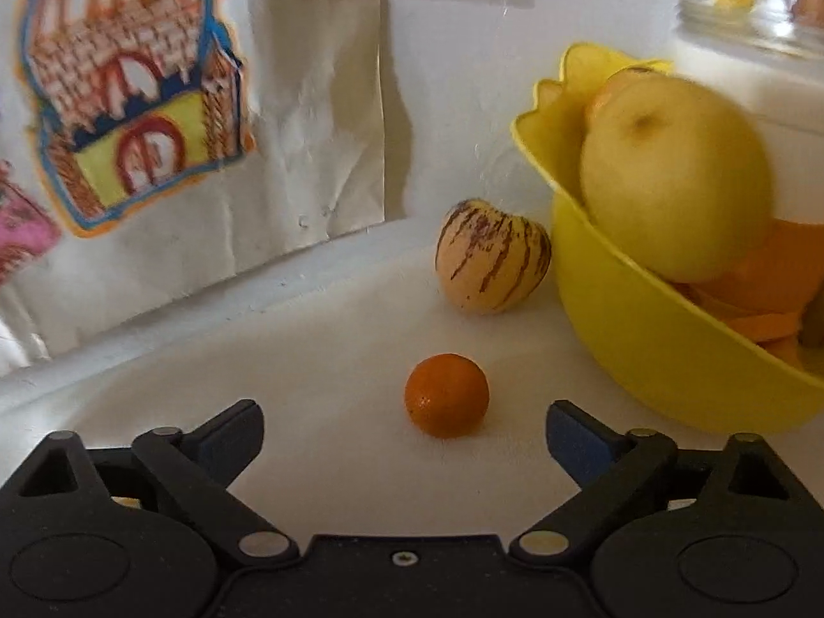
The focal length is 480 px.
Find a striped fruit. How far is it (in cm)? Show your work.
Position in the image: (493, 259)
Endpoints: (439, 241), (540, 282)
Size in the image = √((540 − 439)² + (282 − 241)²) = 109 px
True size ≈ 4.9 cm
Distance = focal length × true size ÷ size in the image = 480 × 4.9 ÷ 109 = 21.6 cm
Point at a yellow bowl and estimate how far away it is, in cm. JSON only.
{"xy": [660, 346], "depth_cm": 13.7}
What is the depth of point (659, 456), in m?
0.075
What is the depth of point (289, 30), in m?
0.149
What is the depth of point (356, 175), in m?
0.211
